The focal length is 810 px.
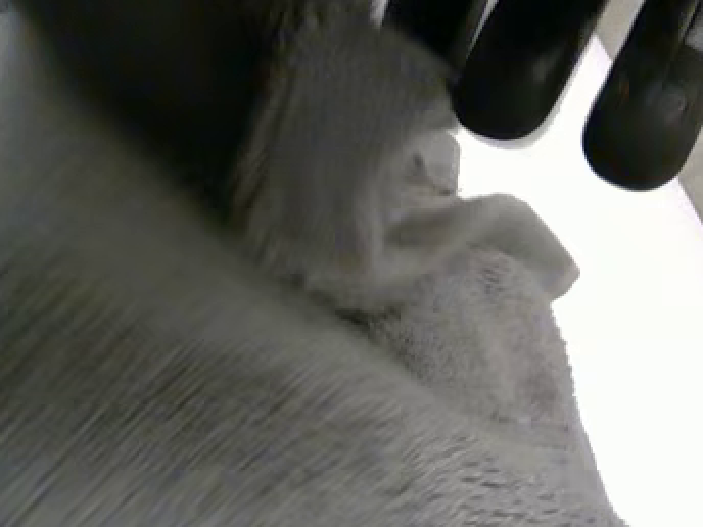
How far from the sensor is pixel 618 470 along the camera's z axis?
0.35 meters

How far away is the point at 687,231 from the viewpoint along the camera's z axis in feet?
2.03

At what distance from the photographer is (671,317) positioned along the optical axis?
49.1 centimetres

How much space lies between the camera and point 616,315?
43.5 centimetres

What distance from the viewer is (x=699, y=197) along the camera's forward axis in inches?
26.44

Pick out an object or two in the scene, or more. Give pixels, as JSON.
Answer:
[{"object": "grey towel", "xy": [260, 462]}]
